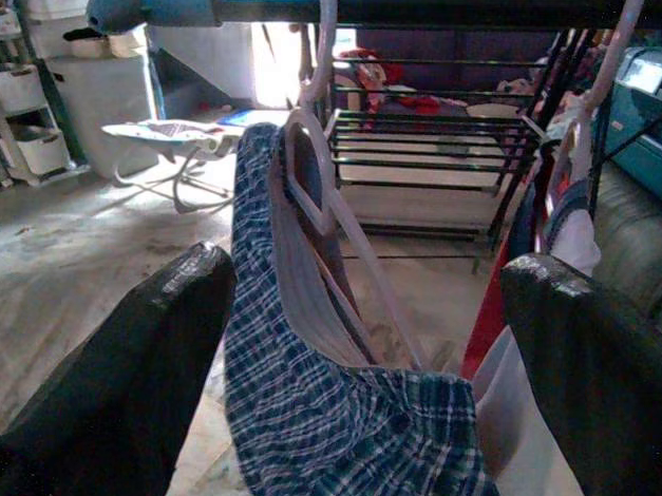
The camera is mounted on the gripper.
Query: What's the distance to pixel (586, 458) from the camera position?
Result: 7 centimetres
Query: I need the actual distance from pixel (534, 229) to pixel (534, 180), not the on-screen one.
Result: 3 centimetres
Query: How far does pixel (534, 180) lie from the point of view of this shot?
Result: 27 centimetres
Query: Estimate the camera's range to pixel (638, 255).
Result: 77 centimetres
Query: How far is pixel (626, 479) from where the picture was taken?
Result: 7 centimetres
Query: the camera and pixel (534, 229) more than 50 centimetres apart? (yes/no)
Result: no
